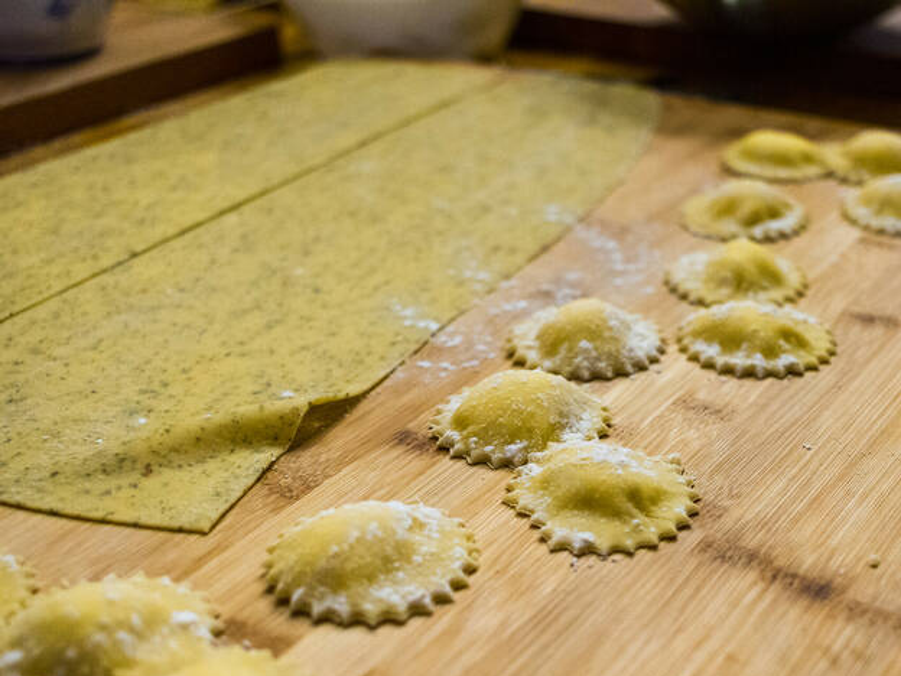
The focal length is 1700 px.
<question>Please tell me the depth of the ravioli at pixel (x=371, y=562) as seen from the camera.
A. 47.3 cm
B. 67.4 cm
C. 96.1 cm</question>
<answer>A</answer>
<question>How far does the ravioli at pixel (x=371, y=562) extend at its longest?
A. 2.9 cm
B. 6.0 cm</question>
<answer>B</answer>
